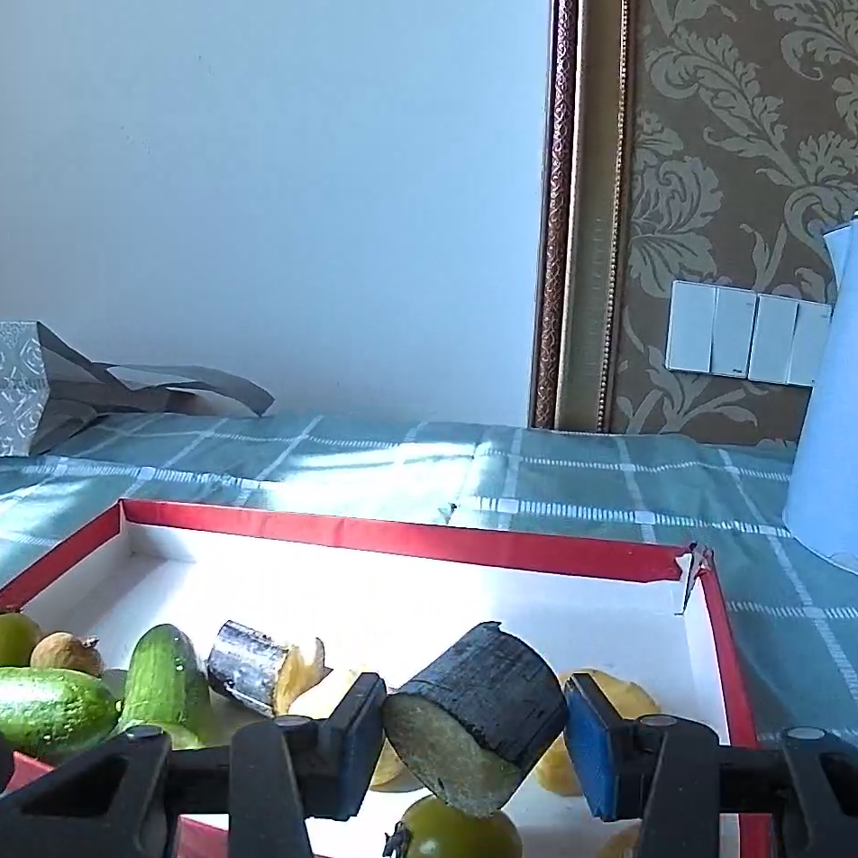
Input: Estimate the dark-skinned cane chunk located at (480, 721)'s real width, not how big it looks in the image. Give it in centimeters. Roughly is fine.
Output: About 4 cm.
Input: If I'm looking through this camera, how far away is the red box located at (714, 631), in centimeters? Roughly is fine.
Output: About 27 cm.
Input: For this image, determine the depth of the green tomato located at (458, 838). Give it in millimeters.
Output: About 169 mm.
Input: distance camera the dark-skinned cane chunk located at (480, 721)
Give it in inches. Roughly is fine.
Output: About 5 in.
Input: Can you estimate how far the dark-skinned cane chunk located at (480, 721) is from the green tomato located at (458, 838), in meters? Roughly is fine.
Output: About 0.07 m.
